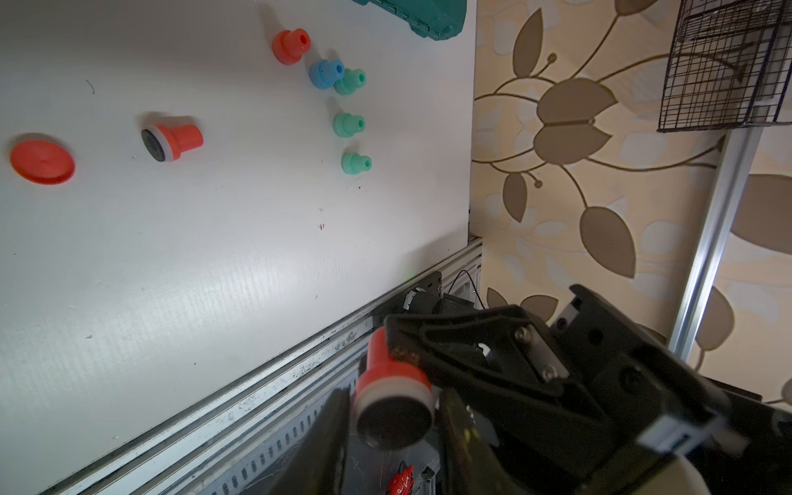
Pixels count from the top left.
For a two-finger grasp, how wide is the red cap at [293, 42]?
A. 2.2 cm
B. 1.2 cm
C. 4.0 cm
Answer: C
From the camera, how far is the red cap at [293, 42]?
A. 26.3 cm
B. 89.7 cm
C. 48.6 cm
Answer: A
